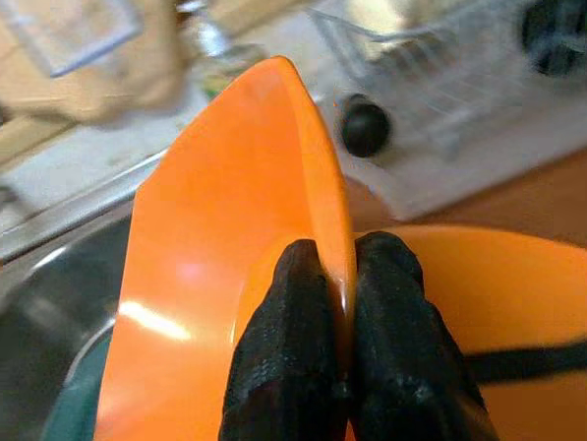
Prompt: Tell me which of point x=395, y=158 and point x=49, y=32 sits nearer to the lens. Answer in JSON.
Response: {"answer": "point x=395, y=158"}

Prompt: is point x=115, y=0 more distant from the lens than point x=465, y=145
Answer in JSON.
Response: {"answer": true}

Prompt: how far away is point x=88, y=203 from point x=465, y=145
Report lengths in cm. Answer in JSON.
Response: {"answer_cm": 53.8}

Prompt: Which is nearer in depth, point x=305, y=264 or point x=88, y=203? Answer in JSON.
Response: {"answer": "point x=305, y=264"}

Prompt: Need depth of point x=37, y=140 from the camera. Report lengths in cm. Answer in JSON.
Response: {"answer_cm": 58.1}

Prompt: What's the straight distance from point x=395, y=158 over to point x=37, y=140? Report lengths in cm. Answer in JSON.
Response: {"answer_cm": 53.1}

